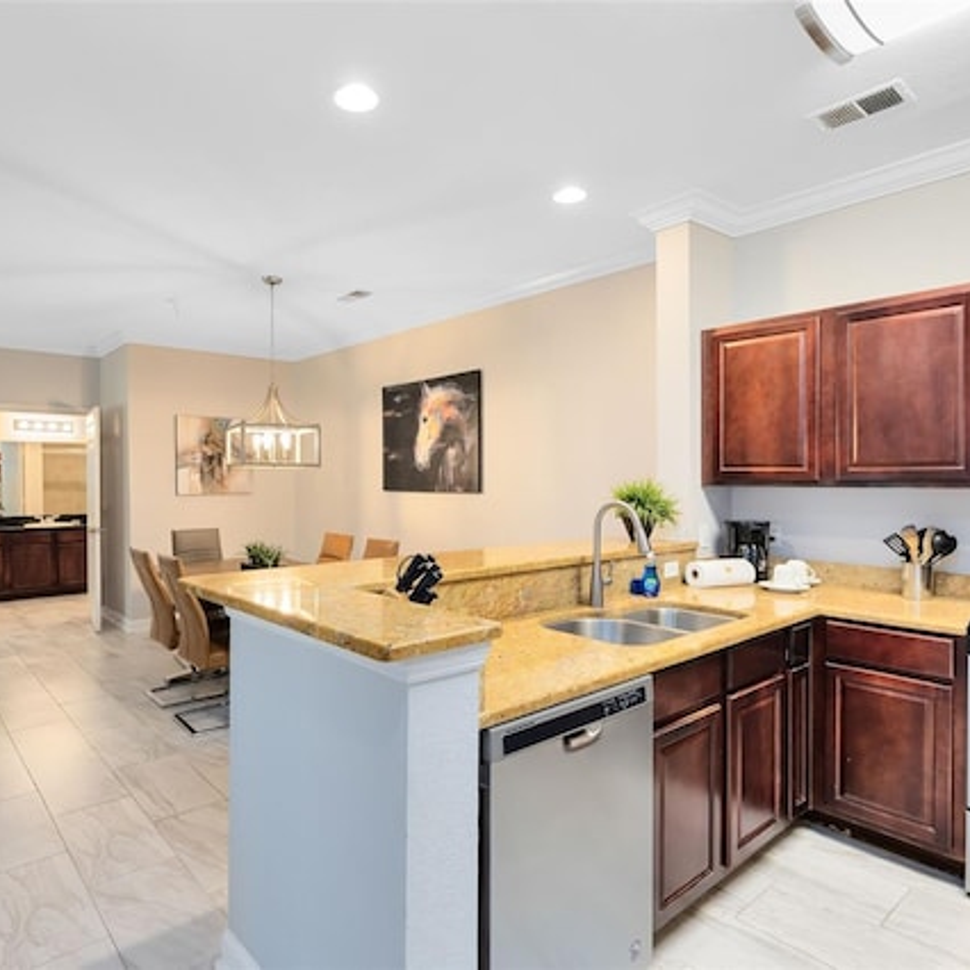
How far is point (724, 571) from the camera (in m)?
3.213
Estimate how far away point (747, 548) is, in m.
3.484
